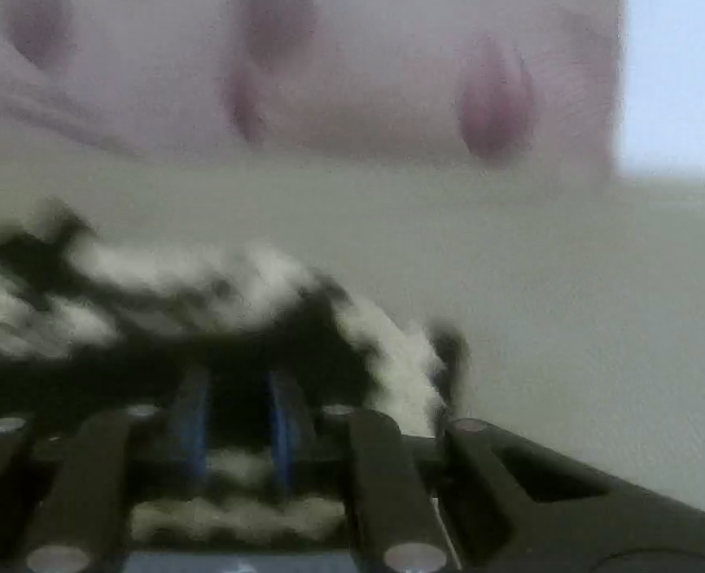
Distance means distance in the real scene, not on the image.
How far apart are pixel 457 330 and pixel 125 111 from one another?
259 mm

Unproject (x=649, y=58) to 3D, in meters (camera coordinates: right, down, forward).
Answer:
(0.215, -0.150, 0.368)

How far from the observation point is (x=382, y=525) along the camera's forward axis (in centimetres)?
6.5

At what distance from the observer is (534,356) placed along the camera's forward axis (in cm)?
26.5

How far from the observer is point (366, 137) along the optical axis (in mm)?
378

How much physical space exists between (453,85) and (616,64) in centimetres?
12.2

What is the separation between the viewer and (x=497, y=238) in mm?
338

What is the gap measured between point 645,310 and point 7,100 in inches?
16.52

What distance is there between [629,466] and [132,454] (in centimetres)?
20.5

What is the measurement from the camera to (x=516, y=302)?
294 mm

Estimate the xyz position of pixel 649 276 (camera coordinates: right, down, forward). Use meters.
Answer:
(0.171, -0.002, 0.318)

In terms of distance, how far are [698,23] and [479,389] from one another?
0.315 m

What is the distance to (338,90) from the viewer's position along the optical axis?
1.151 ft

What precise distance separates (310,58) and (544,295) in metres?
0.185

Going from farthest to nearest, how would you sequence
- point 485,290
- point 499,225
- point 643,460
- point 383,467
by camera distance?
point 499,225
point 485,290
point 643,460
point 383,467

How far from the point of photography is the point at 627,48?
36.2 cm

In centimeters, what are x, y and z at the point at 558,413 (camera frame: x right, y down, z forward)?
(8.7, 5.3, 24.0)

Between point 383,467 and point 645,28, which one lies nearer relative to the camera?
point 383,467

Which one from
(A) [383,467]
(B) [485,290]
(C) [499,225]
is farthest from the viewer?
(C) [499,225]

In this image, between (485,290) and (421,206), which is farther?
(421,206)

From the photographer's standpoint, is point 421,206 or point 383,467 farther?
point 421,206

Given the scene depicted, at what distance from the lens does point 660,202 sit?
0.387 meters

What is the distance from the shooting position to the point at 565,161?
0.412m
